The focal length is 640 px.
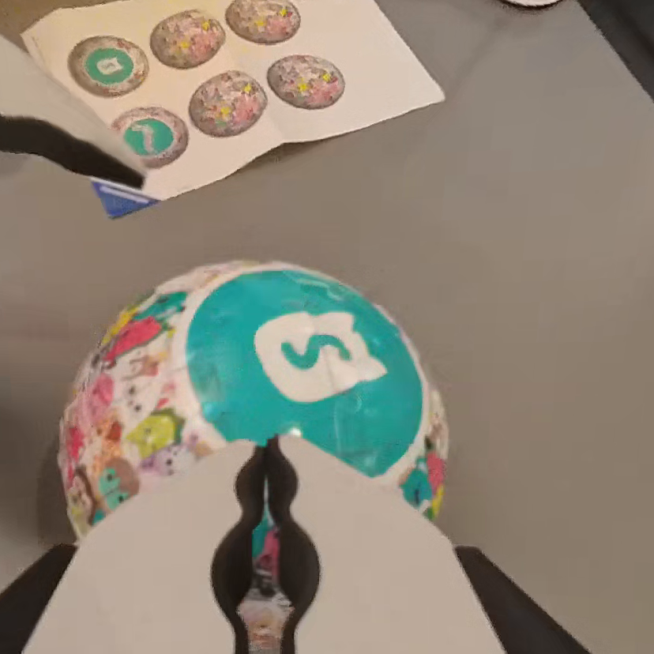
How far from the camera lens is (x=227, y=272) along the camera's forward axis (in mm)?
193

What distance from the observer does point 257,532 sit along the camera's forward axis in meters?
0.15

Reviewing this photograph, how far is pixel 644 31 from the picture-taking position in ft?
1.56

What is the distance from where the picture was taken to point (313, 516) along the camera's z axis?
3.82 inches

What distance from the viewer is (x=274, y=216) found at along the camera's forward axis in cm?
36.8

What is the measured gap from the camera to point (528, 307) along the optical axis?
0.35 meters

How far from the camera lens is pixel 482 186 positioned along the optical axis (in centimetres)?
39.4

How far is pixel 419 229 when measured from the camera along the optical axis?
37.3 cm

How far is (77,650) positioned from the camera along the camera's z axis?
2.64 inches
